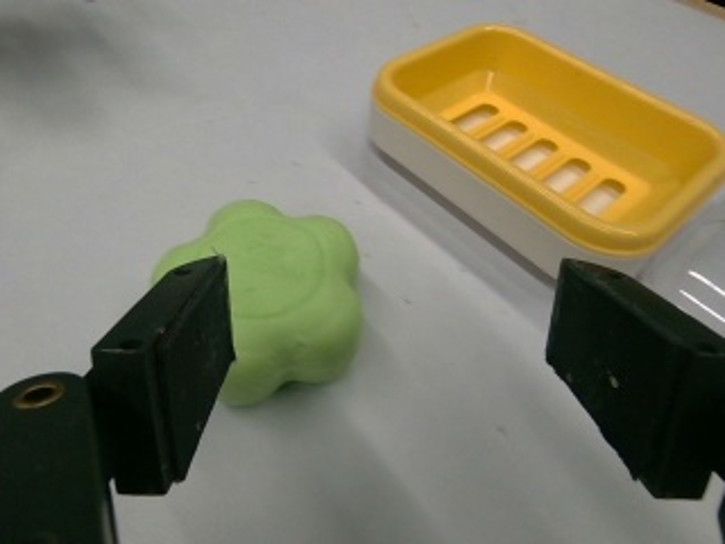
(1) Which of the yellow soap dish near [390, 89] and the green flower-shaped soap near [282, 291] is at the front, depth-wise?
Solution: the green flower-shaped soap
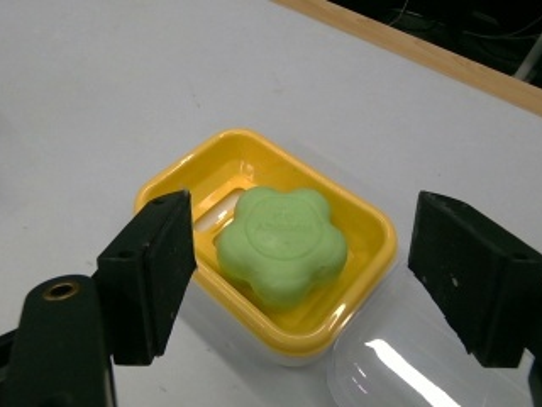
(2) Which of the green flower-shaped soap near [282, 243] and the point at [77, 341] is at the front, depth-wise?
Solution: the point at [77, 341]
